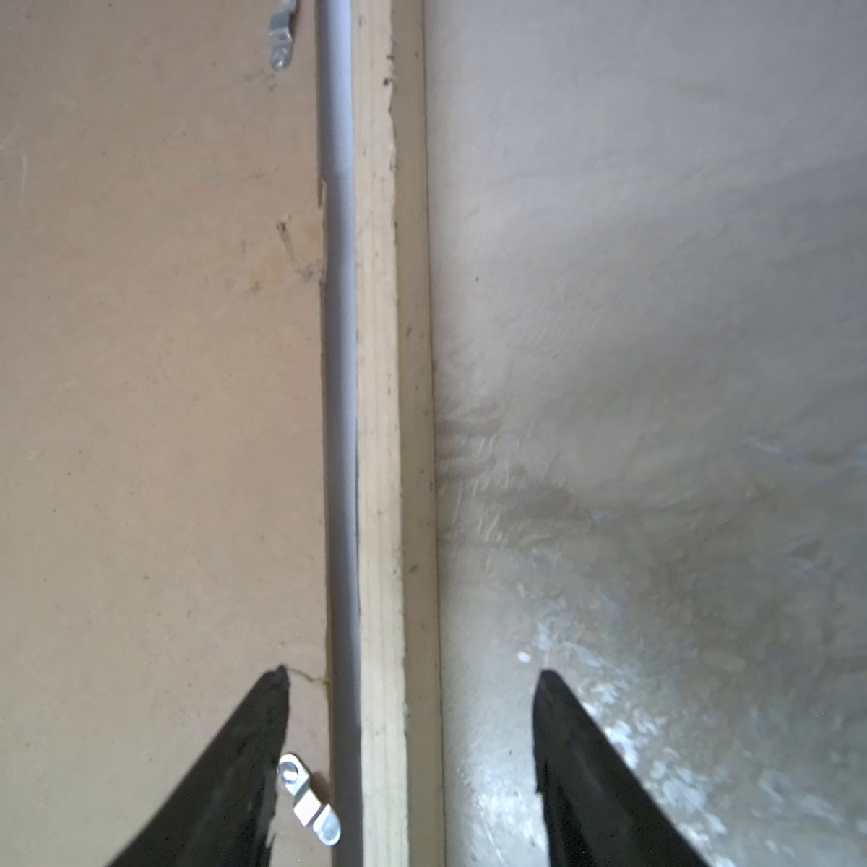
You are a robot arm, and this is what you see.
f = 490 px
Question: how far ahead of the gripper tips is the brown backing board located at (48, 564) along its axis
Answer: Along the gripper's pointing direction, the brown backing board located at (48, 564) lies ahead of the fingertips by 10.3cm.

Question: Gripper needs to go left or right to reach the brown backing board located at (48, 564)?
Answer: For alignment with the brown backing board located at (48, 564), the direction of travel is left.

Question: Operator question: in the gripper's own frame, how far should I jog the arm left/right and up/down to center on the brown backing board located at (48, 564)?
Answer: Aligning the claw with the brown backing board located at (48, 564) in the gripper's frame takes 15.3cm to the left and 5.7cm down.

